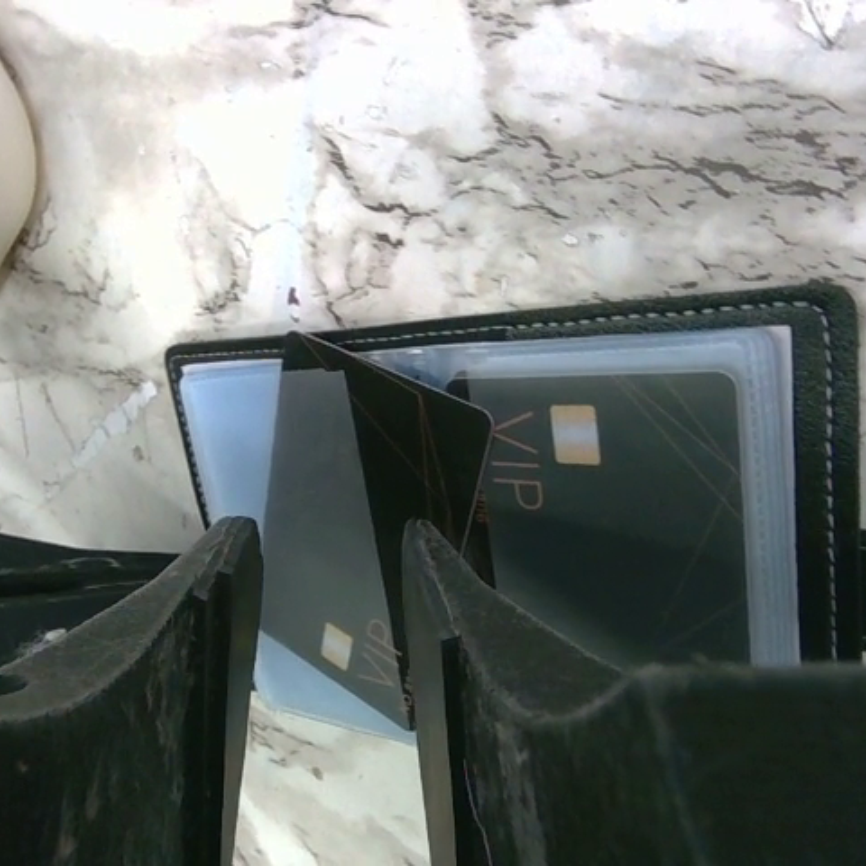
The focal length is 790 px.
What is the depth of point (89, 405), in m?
0.25
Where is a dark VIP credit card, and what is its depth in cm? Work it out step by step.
Position in the image: (608, 540)
Endpoints: (483, 524), (742, 512)
Apparent size = √((742 − 483)² + (524 − 512)²) = 259 px
Actual size ≈ 4.9 cm
Distance from the camera = focal length × actual size / apparent size = 790 × 4.9 / 259 = 14.9 cm
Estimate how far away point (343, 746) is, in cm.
22.1
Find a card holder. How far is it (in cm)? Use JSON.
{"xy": [231, 374], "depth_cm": 19.8}
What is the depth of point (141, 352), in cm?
22.6
